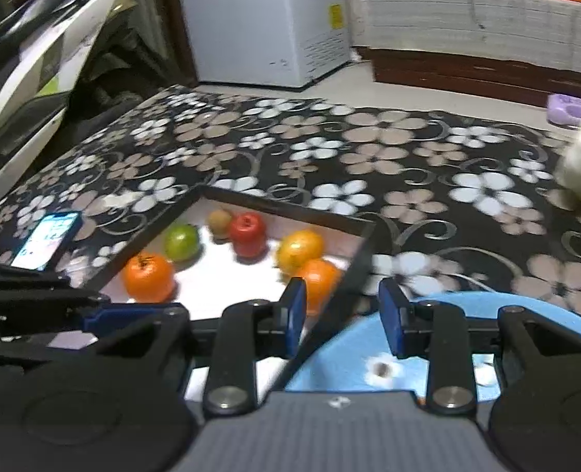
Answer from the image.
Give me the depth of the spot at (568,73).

117.2 centimeters.

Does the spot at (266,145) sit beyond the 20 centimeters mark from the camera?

Yes.

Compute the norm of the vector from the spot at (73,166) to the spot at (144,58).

91.3 centimeters.

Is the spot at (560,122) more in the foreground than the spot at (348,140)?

No.

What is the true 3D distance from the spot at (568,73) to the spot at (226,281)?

162.3 centimeters.

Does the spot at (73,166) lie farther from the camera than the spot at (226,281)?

Yes.

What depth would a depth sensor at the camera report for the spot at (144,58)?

126.1 centimeters.

